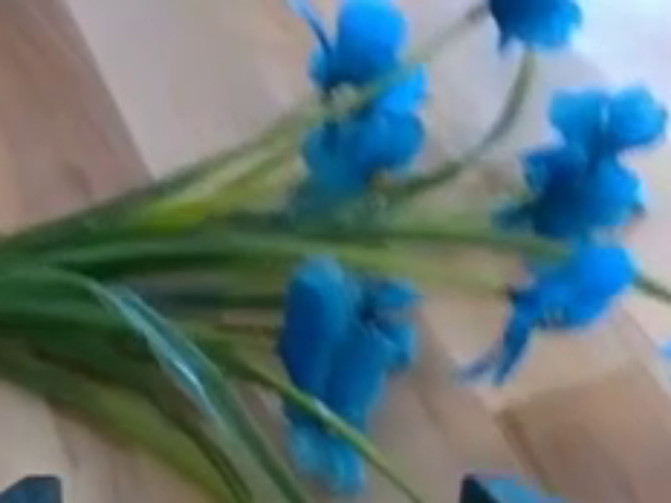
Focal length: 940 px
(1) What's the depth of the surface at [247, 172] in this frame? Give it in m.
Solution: 0.248
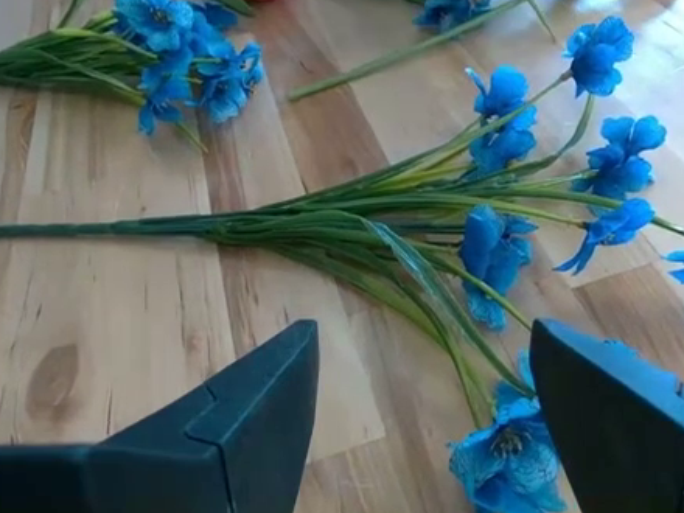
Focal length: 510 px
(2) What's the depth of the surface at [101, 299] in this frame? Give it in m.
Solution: 0.215
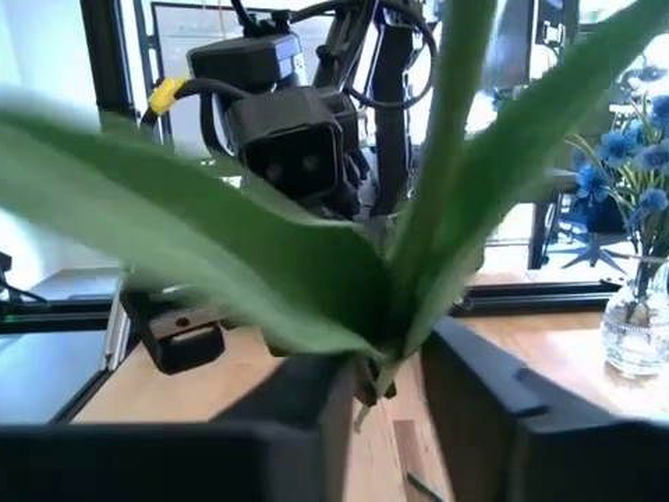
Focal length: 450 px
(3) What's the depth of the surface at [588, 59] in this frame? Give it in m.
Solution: 0.074
